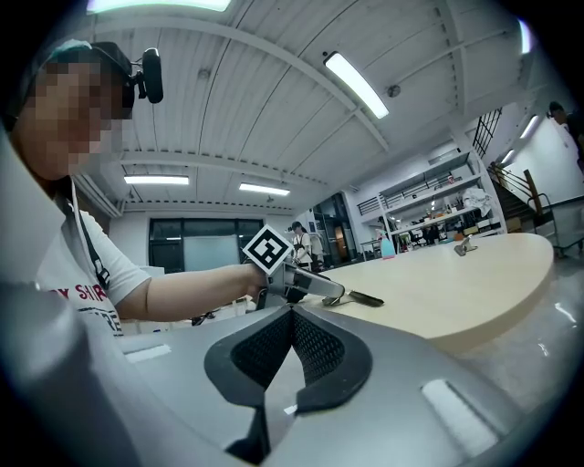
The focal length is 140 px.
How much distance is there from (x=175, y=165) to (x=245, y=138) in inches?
58.10

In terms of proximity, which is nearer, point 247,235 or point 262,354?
point 262,354

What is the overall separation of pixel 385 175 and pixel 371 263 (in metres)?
4.742

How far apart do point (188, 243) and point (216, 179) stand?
219.8cm

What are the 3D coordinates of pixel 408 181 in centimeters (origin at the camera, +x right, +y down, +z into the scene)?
(214.8, -93.5, 204.0)

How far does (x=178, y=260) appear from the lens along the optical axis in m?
3.260

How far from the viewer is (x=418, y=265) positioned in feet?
1.136

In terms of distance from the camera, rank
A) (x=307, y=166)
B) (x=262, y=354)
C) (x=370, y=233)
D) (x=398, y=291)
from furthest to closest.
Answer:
(x=370, y=233)
(x=307, y=166)
(x=398, y=291)
(x=262, y=354)

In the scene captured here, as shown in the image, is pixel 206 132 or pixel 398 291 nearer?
pixel 398 291

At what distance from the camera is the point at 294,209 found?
5094 mm

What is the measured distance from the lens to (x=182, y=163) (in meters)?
1.835

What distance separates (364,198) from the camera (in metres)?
4.840

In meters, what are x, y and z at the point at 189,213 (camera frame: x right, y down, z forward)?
(-3.084, -0.546, 3.534)

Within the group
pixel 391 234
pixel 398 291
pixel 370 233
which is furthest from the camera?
pixel 370 233

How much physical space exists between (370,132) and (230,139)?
2543mm

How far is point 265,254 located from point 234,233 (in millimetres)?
4528

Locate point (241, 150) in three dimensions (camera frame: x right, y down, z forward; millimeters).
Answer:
(-921, -1472, 2173)

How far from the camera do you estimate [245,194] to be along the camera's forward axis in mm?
3663

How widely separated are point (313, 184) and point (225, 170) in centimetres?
221.2

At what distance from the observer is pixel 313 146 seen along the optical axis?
2394 millimetres

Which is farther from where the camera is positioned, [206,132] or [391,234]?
[391,234]

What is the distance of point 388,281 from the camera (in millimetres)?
301

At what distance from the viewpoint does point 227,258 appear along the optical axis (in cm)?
400.9
